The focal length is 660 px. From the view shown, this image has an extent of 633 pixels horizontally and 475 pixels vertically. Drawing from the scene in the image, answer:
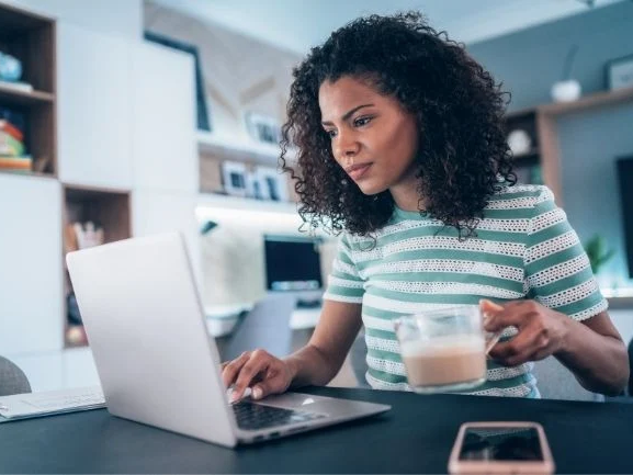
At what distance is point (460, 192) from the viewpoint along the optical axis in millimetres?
1258

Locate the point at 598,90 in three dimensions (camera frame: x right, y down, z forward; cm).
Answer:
(205, -107, 486)

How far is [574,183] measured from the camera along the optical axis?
499 centimetres

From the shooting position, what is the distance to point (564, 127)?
5.05 m

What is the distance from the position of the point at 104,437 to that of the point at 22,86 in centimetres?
264

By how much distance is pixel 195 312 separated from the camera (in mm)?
676

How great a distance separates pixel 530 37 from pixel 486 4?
47 centimetres

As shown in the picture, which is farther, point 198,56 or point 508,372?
point 198,56

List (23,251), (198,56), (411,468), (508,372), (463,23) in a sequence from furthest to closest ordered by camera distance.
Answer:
1. (463,23)
2. (198,56)
3. (23,251)
4. (508,372)
5. (411,468)

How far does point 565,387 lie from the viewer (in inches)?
59.6

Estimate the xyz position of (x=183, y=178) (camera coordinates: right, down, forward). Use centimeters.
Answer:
(-75, -34, 377)

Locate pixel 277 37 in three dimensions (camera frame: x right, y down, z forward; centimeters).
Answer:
(-31, -158, 524)

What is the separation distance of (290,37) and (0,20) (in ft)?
8.44

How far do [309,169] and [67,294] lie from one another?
2039 mm

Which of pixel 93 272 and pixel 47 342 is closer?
pixel 93 272

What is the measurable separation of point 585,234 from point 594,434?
179 inches

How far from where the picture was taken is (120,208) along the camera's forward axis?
3.47 m

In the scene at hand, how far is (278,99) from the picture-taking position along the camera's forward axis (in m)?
5.28

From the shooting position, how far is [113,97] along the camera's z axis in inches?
134

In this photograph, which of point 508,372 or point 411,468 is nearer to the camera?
point 411,468

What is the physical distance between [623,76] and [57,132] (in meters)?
3.75

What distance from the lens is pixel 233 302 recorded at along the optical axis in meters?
4.65

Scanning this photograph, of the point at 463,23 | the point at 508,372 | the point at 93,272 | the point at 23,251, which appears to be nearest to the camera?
the point at 93,272
